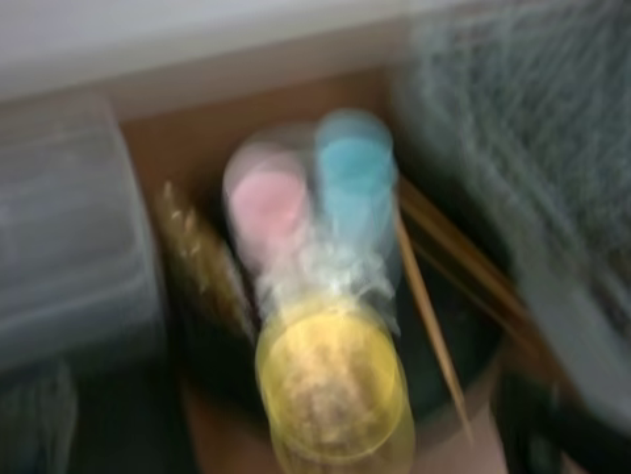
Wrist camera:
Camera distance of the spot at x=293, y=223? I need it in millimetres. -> 420 millimetres
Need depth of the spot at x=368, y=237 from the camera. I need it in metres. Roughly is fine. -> 0.49 metres
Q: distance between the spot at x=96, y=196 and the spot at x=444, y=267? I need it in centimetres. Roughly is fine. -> 41 centimetres
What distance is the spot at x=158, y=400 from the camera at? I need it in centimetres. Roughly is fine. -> 39 centimetres
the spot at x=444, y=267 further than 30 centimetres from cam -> yep
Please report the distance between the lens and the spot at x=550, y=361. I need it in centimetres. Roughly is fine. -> 44 centimetres
